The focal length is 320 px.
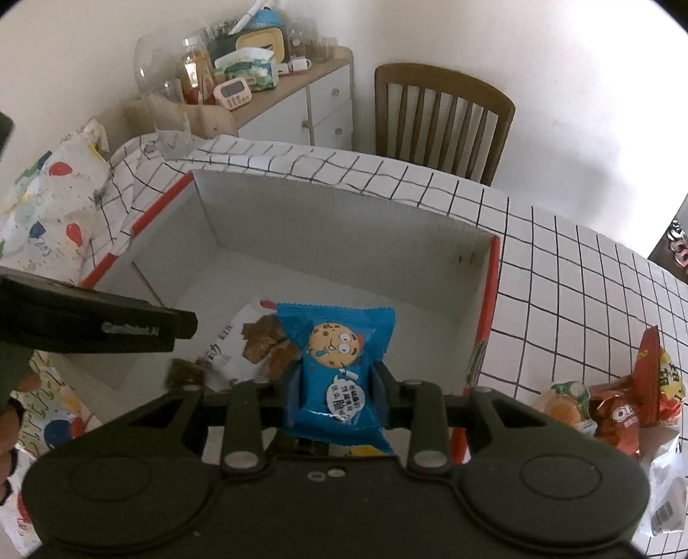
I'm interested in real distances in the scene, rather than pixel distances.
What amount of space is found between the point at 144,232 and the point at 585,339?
42.4 cm

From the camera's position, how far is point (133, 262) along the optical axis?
0.227 metres

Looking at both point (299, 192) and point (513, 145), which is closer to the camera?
point (299, 192)

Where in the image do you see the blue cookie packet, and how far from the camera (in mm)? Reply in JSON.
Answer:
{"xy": [340, 366], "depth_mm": 125}

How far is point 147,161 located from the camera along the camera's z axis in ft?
1.424

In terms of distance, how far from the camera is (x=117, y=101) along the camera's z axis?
50.3 cm

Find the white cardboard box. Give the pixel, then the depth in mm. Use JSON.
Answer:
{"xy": [344, 241], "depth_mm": 258}

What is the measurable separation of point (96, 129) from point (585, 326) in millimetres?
848

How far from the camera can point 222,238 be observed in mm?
321

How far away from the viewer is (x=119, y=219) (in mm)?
388

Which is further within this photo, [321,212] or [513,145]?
[513,145]

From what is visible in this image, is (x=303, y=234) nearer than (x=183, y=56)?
Yes

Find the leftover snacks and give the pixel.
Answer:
[611, 409]

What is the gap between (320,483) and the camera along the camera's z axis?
0.051 m

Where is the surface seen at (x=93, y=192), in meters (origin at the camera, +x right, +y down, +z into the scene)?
(-0.374, -0.153, 0.367)

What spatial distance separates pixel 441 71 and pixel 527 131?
0.318m

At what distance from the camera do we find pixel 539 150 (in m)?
0.784

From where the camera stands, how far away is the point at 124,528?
1.23 inches

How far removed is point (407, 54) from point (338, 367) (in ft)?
3.226

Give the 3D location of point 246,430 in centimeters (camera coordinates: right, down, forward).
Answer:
(-2.1, 3.1, 6.6)
